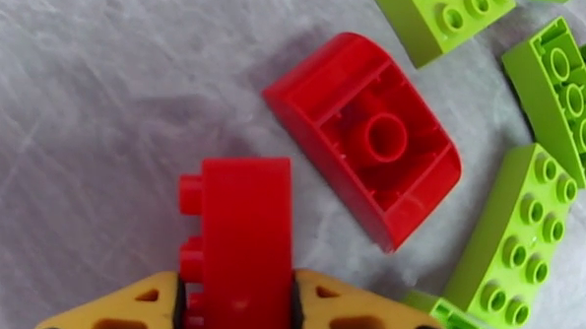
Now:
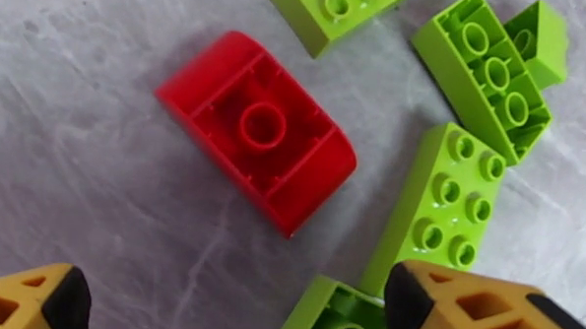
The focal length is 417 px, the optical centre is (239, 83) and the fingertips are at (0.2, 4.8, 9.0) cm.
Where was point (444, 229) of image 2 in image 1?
[527, 247]
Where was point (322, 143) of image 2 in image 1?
[439, 159]
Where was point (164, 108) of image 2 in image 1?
[270, 109]
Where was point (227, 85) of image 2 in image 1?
[354, 92]
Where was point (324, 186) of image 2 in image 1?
[433, 202]
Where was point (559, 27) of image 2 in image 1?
out of view
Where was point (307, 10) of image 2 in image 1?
[424, 20]
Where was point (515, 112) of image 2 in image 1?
out of view
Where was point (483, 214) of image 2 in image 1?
[556, 234]
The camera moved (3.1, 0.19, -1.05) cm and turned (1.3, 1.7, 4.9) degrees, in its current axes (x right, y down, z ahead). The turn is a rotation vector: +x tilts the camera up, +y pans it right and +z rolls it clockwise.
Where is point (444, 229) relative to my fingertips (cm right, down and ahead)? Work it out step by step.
Match in image 1: (527, 247)
Lens distortion: too large to triangulate
Estimated depth ≈ 11.5 cm
Right of the camera ≈ 6.6 cm
Down from the camera ≈ 4.7 cm
Offset = (right, down, depth) - fingertips = (6.6, 4.7, 11.5) - (0.2, 4.8, 9.0) = (6.4, -0.1, 2.5) cm
Between the fingers? no
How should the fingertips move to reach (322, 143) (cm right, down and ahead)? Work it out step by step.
Match in image 1: (439, 159)
Lens distortion: too large to triangulate
Estimated depth ≈ 11.8 cm
Right of the camera = (x - centre x) · depth / focal length = (322 - 239) · 11.8 / 417 = 2.3 cm
Down from the camera = (y - centre y) · depth / focal length = (143 - 83) · 11.8 / 417 = 1.7 cm
Offset = (right, down, depth) - fingertips = (2.3, 1.7, 11.8) - (0.2, 4.8, 9.0) = (2.1, -3.1, 2.8) cm
Between the fingers? no
